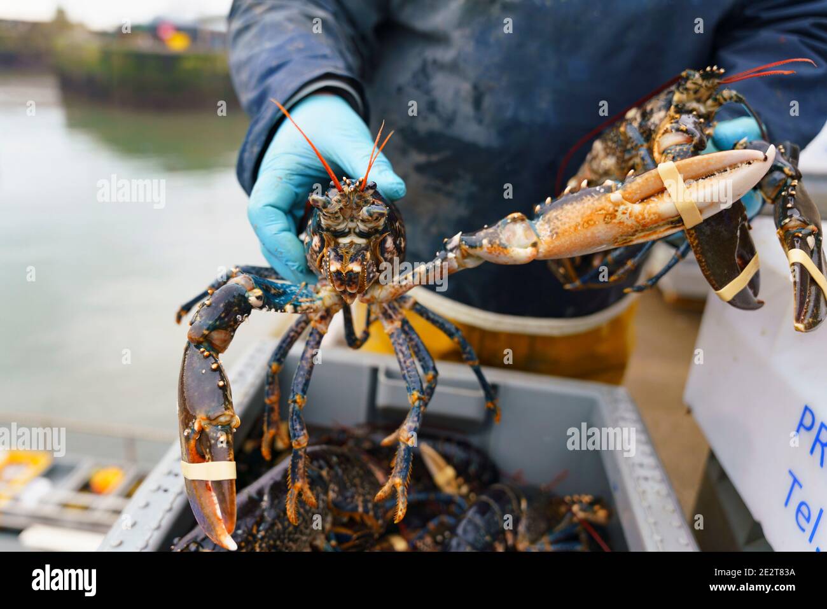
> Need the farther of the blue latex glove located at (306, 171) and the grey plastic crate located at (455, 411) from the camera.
grey plastic crate
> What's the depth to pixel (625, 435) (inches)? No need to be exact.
19
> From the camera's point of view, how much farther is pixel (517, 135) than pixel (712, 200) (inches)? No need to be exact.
9
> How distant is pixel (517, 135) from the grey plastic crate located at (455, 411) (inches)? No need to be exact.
10
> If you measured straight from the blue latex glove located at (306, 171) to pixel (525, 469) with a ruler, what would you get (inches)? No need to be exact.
13
